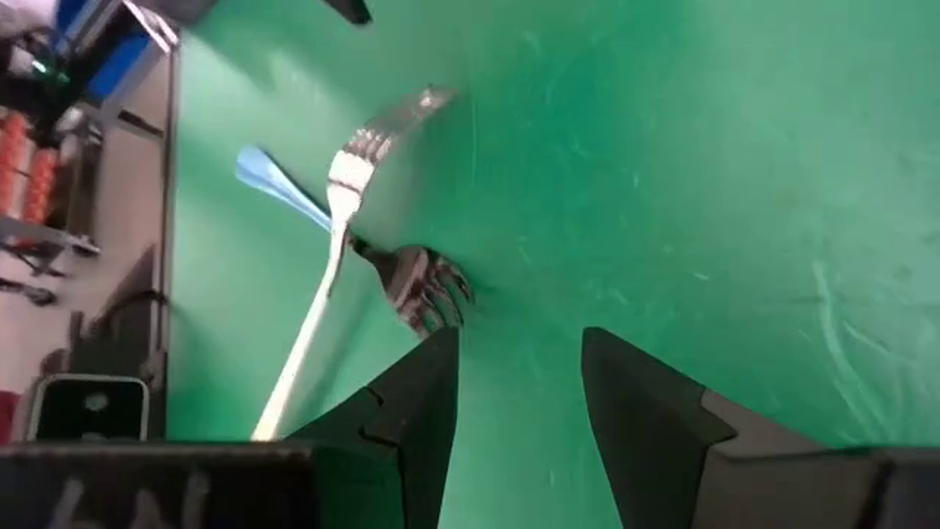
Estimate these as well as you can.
By how much should the gripper move forward to bring its tips level with the dark fork near (422, 278)? about 5.7 centimetres
Q: lateral offset of the dark fork near (422, 278) from the end effector's fingertips. left by 3.0 centimetres
